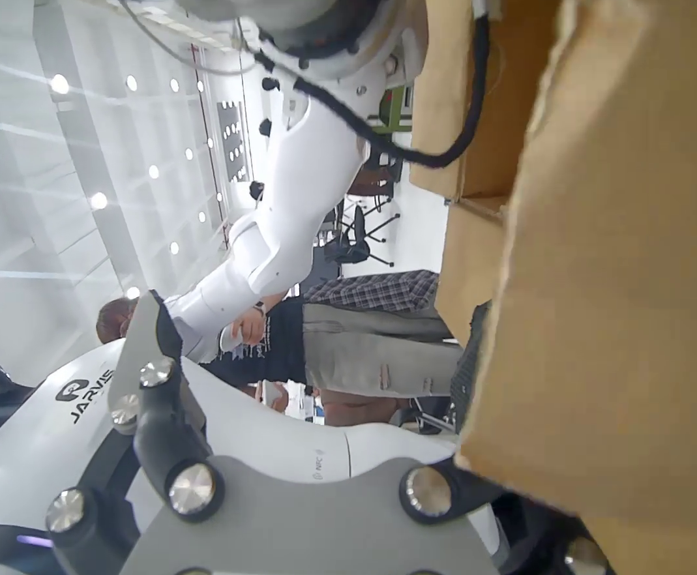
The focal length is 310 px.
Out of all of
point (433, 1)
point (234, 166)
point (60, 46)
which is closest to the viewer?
point (433, 1)

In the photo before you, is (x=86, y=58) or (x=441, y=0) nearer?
(x=441, y=0)

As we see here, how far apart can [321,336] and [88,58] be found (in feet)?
18.77

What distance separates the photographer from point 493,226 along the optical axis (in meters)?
0.23

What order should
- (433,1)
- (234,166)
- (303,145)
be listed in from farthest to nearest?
(234,166)
(433,1)
(303,145)

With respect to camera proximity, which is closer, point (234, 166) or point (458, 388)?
point (458, 388)

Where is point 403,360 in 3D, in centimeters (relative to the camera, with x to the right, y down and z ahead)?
(14.1, 19.9, 85.5)

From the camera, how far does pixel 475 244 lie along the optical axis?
0.856 feet

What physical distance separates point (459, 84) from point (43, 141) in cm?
535.9

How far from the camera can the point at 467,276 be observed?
280 millimetres

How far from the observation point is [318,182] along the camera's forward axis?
0.28m

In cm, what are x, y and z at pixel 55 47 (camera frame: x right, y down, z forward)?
(-378.1, -311.2, 336.9)

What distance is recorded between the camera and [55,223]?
12.334ft

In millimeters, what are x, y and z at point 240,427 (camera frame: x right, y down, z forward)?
(-140, 180, 390)

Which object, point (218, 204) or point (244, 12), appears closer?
point (244, 12)

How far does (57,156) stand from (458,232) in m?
5.46

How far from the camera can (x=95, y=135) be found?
4106 millimetres

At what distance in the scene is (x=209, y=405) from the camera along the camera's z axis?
0.39 m

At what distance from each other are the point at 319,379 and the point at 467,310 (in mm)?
644

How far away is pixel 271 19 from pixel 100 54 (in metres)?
6.17

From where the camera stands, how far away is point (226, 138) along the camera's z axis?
239.30 inches

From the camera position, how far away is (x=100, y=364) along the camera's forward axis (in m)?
0.35

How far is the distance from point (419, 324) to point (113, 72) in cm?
603.1
